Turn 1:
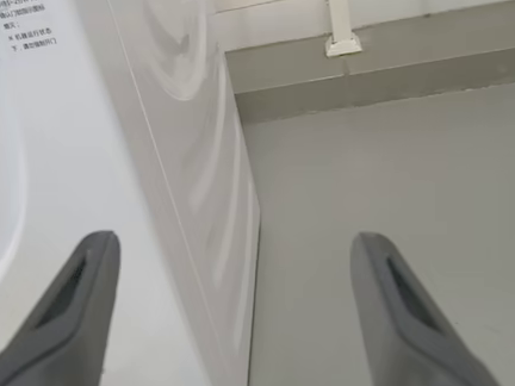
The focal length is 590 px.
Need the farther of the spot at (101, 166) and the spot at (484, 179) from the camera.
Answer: Farther: the spot at (484, 179)
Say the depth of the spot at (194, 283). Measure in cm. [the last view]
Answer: Roughly 49.2 cm.
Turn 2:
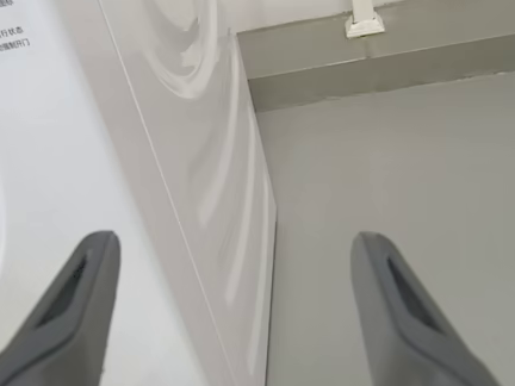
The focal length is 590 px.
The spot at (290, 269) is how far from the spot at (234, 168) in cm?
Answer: Around 22.2 cm.
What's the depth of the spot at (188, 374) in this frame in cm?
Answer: Approximately 42.1 cm.
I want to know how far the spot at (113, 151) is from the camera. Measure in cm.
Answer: The depth is 30.9 cm.
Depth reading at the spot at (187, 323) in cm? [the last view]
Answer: Its depth is about 39.5 cm.
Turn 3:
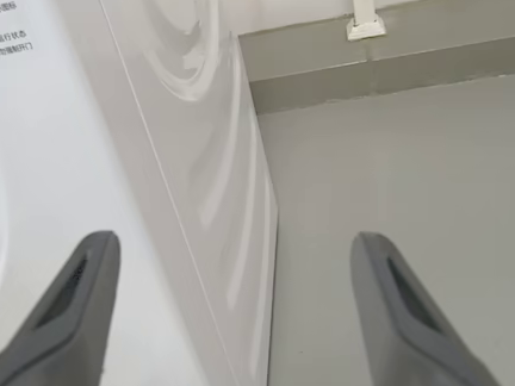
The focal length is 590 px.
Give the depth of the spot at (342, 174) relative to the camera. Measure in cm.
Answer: The spot at (342, 174) sits about 90.4 cm away.
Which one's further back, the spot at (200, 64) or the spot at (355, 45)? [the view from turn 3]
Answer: It's the spot at (355, 45).
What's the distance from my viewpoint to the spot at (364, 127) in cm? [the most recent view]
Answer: About 99.1 cm from the camera.
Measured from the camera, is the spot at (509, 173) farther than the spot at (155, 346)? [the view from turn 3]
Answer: Yes.
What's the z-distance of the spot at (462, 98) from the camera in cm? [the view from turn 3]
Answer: Around 99.6 cm.
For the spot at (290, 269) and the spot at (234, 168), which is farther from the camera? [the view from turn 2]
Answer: The more distant is the spot at (290, 269).
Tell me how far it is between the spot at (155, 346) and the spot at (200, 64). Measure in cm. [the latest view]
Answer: About 23.1 cm, straight-line.
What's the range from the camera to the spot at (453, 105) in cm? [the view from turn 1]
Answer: Roughly 105.8 cm.
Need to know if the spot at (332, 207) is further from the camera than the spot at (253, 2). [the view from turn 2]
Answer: No.
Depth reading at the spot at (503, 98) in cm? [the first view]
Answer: Around 104.9 cm.
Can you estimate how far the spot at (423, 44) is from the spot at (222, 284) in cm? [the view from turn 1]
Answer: Just about 72.4 cm.
